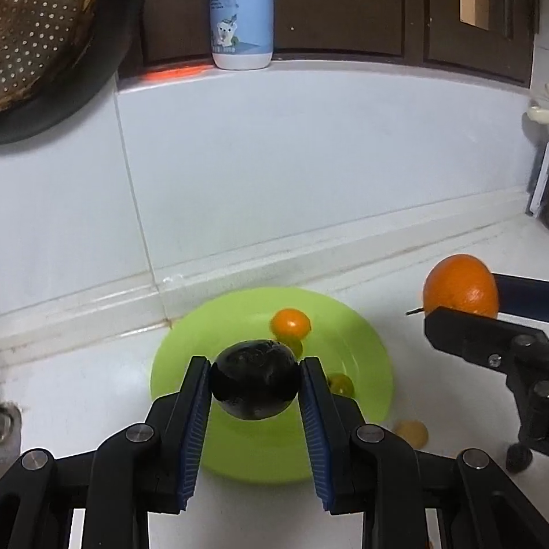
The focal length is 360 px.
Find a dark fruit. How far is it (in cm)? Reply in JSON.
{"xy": [256, 376], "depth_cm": 10.3}
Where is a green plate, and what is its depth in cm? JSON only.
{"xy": [269, 449], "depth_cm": 25.5}
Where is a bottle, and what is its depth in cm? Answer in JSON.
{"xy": [244, 23], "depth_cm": 25.6}
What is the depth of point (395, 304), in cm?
39.4
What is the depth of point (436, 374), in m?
0.308
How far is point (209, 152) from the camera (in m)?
0.311
